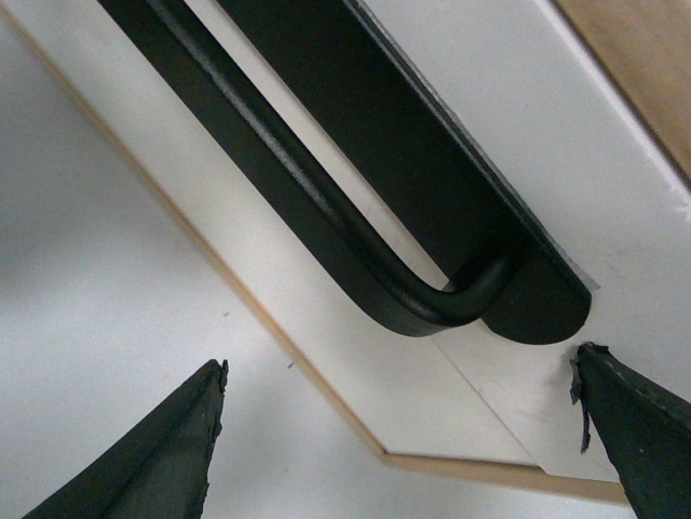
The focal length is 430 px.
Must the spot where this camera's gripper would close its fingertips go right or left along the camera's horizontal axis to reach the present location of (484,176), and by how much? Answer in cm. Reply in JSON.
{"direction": "right", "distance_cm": 1.9}

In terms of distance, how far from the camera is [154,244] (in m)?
0.228

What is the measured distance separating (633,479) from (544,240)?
0.050m

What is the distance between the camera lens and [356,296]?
0.084 metres

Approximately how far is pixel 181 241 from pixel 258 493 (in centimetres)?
13.7

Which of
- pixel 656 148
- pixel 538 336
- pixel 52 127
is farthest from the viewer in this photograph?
pixel 52 127

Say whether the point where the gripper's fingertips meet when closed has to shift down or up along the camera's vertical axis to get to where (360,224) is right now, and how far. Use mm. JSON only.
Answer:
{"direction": "up", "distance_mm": 30}

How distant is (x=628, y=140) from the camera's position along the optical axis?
0.227 ft

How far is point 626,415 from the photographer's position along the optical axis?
84mm

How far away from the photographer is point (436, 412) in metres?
0.164

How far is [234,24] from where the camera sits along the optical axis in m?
0.102

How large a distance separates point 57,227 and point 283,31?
17.7 centimetres

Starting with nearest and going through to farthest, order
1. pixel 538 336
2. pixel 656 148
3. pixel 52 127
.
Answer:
pixel 656 148 → pixel 538 336 → pixel 52 127

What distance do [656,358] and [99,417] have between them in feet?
0.694

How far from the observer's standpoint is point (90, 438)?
19.0cm

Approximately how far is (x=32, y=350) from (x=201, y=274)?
3.24 inches

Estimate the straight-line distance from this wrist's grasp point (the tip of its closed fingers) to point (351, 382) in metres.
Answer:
0.112

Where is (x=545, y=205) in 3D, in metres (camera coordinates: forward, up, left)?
(0.084, 0.012, -0.039)

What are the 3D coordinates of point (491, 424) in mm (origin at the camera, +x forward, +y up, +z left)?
(143, -53, -49)

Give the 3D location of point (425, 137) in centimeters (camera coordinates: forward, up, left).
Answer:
(8.7, 2.6, -1.6)

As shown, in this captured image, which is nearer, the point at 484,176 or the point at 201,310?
the point at 484,176

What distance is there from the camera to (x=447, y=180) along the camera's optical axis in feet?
0.294

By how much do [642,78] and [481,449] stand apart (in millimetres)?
135

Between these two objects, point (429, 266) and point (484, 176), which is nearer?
point (484, 176)

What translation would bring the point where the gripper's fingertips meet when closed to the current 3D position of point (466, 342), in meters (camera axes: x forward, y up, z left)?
(0.024, 0.000, -0.027)

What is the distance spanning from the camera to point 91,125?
23.3 cm

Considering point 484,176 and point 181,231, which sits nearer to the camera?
point 484,176
